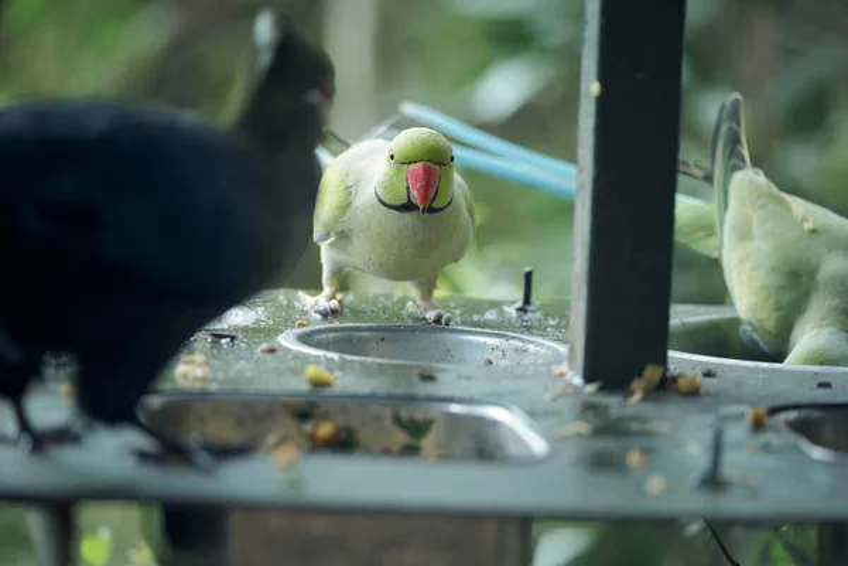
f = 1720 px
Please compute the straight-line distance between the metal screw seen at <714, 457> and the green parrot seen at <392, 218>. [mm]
They're about 345 millimetres apart.
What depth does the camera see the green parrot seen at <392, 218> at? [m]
About 0.923 metres.
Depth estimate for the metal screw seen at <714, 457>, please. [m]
Estimated at 0.615 metres.
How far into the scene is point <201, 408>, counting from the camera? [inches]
About 27.4 inches from the camera.
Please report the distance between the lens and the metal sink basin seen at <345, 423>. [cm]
Somewhere near 70.3 centimetres.
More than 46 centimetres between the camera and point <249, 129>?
Yes
